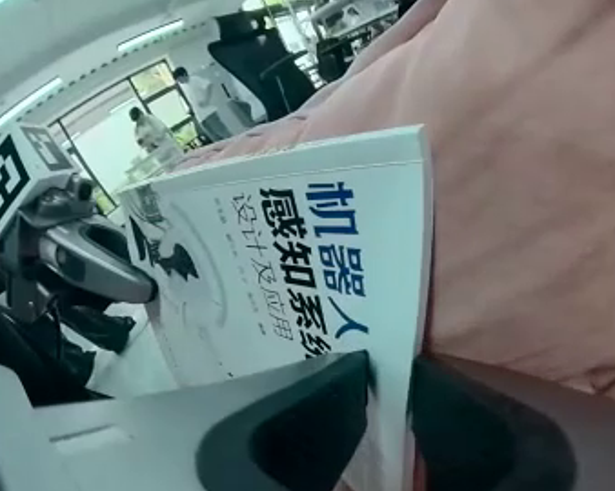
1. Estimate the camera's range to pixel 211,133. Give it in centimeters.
410.7
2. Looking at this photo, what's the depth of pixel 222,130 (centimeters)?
412.2
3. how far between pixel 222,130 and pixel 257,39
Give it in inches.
118.0
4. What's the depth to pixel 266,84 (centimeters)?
122.5
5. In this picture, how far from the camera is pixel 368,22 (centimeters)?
287.0
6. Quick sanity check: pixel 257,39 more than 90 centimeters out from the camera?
yes
